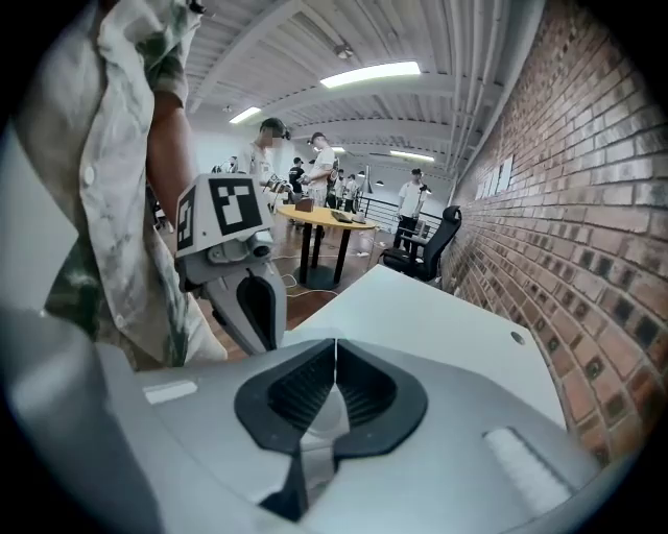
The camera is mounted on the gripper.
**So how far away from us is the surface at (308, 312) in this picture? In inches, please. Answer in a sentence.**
From the viewpoint of this photo, the surface at (308, 312) is 52.2 inches away.

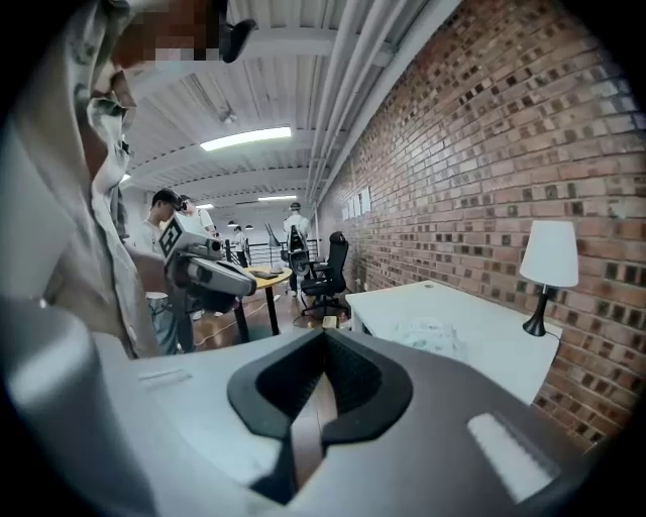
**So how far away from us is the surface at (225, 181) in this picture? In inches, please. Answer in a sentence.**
From the viewpoint of this photo, the surface at (225, 181) is 134.2 inches away.

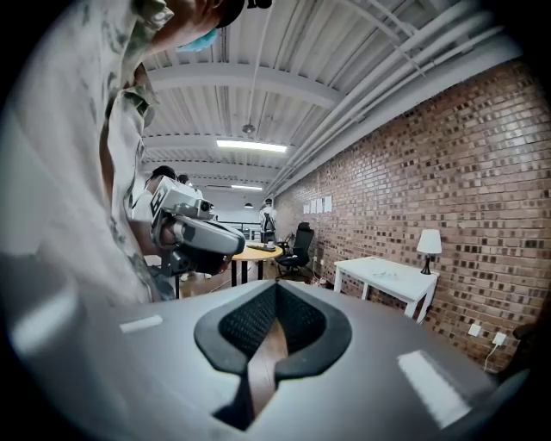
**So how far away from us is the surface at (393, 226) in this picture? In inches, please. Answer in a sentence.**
From the viewpoint of this photo, the surface at (393, 226) is 43.2 inches away.

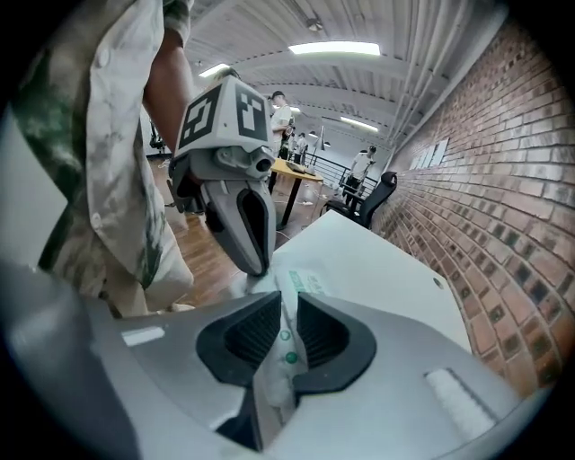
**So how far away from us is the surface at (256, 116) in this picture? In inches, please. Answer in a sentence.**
From the viewpoint of this photo, the surface at (256, 116) is 4.3 inches away.

